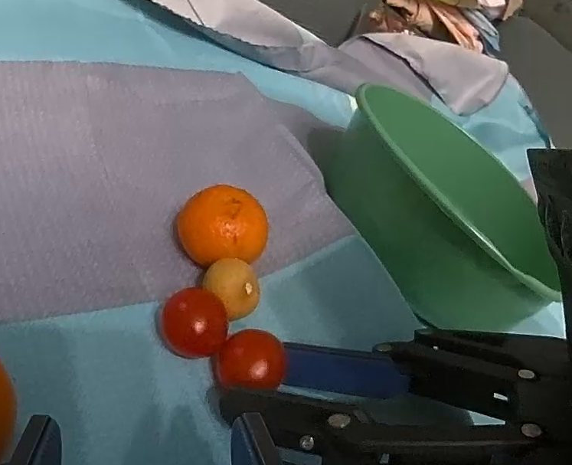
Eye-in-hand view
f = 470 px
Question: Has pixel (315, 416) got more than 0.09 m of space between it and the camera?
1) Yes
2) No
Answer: 1)

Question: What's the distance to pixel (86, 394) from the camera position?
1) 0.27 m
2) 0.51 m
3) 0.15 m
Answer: 3)

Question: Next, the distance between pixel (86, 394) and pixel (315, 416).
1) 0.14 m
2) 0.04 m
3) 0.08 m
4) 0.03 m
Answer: 3)

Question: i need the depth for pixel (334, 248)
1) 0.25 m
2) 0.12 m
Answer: 1)

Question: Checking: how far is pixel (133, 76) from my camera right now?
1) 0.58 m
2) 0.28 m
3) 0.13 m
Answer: 2)

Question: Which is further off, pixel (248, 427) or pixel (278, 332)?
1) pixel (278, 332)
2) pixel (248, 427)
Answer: 1)

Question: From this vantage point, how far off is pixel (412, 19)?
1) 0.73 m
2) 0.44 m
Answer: 1)

